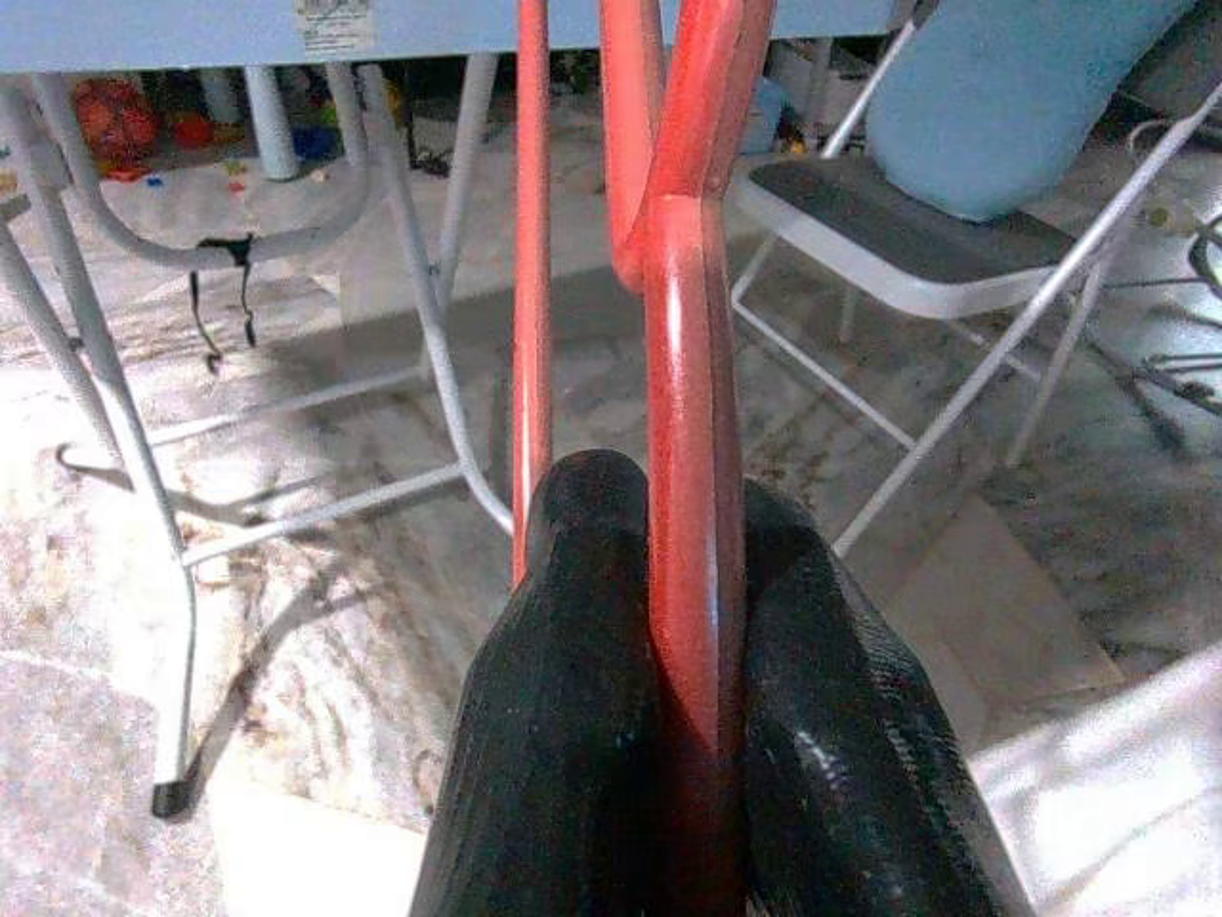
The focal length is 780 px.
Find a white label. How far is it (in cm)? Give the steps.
Pixel: (333, 27)
Edges: (298, 27), (373, 27)
Apparent size = 373 - 298 = 75 px
Actual size ~ 3.1 cm
Distance from the camera = focal length * actual size / apparent size = 780 * 3.1 / 75 = 32.2 cm
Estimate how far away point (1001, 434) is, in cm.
128.0
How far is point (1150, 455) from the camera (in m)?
1.277
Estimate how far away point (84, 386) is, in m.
0.745
